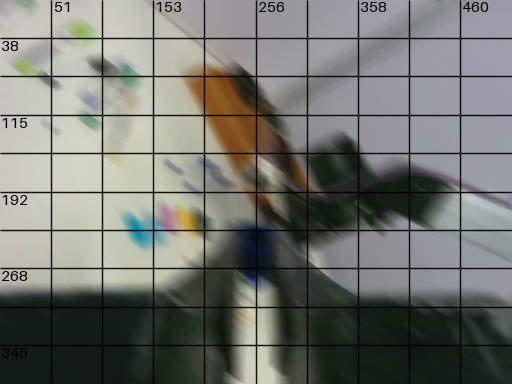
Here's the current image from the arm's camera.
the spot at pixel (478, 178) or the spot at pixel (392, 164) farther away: the spot at pixel (478, 178)
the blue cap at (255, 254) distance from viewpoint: 0.129 meters
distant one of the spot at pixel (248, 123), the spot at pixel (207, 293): the spot at pixel (248, 123)
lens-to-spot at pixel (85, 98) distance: 0.343 meters
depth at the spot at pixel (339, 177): 0.392 meters
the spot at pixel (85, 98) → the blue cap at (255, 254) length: 0.316 meters
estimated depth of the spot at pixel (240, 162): 0.591 meters
